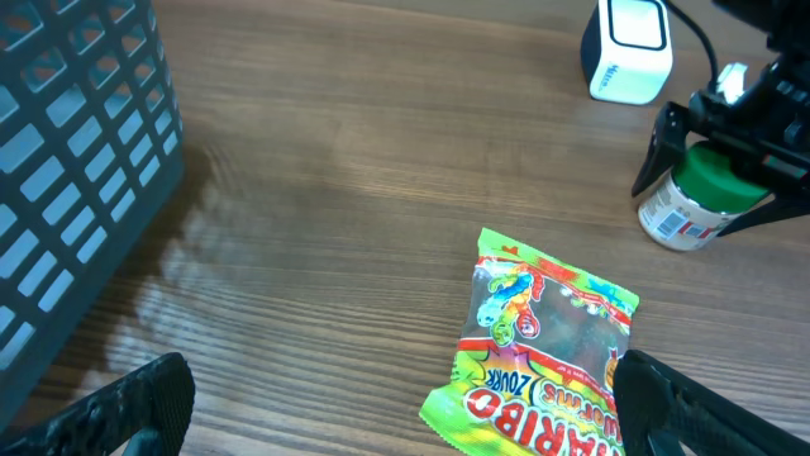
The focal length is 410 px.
Question: In a straight line, how far is the grey basket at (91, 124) from the fingertips? No need to be exact. Tell me briefly.
Answer: About 26 cm.

